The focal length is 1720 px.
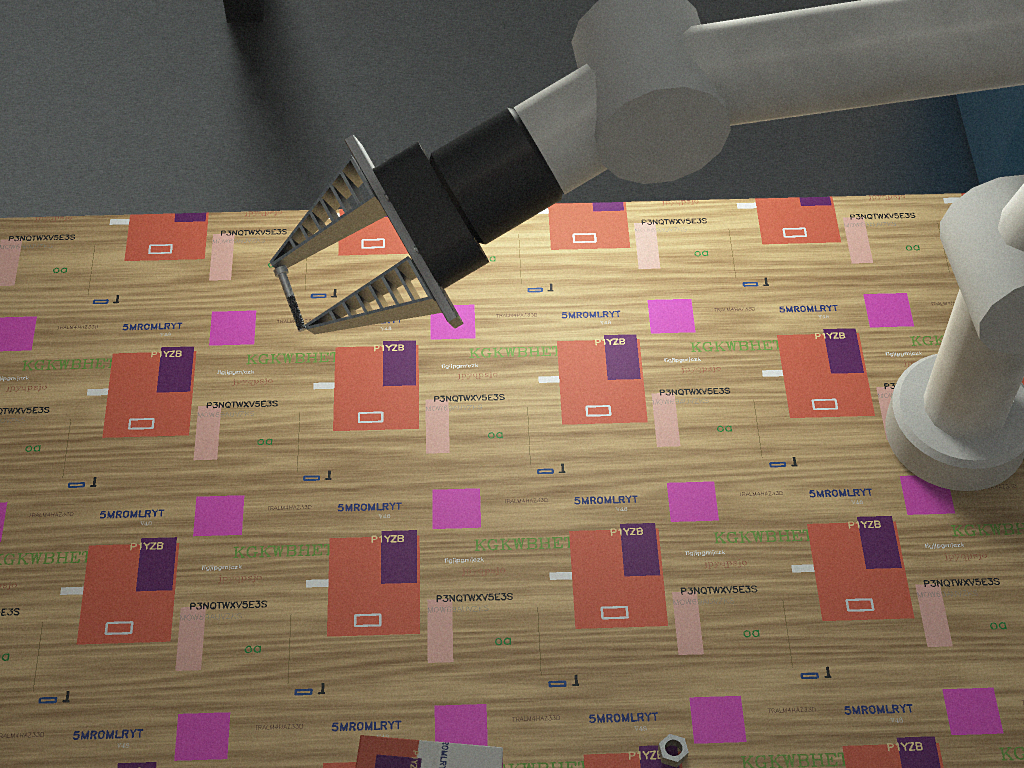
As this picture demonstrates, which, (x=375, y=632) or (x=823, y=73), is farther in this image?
(x=375, y=632)

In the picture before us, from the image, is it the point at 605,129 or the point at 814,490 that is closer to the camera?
the point at 605,129

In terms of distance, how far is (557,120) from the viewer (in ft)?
3.005

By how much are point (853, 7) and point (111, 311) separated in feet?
1.945

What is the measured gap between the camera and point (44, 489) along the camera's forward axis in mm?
1148

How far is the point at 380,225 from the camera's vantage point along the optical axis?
1286 mm

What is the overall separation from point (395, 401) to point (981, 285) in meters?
0.407

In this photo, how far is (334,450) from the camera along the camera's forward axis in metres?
1.167

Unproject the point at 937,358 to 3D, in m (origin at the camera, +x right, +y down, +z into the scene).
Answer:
(0.275, -0.016, 1.114)

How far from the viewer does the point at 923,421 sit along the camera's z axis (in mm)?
1140

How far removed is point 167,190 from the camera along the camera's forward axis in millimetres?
2520

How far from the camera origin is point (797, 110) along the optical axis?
0.915 m

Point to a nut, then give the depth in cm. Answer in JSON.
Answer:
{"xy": [673, 742], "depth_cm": 103.8}

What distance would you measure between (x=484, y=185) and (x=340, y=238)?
0.098 metres

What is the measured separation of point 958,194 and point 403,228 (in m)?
0.544

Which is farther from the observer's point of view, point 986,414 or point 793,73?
point 986,414

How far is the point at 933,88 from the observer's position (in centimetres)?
89.7

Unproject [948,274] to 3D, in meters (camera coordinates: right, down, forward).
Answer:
(0.319, -0.080, 1.259)
